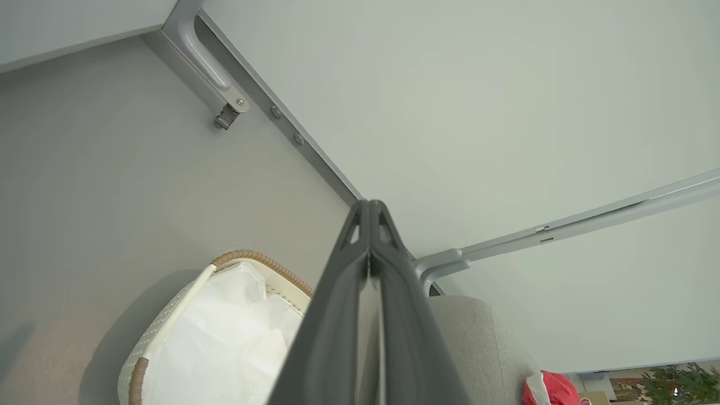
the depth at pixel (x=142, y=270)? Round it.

40 centimeters.

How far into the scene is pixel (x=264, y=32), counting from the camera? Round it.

59 centimeters.

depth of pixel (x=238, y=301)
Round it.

44 centimeters.

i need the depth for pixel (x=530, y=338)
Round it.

116 centimeters.

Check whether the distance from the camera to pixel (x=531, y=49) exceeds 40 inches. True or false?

False.

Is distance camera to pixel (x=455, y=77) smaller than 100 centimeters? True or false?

True.

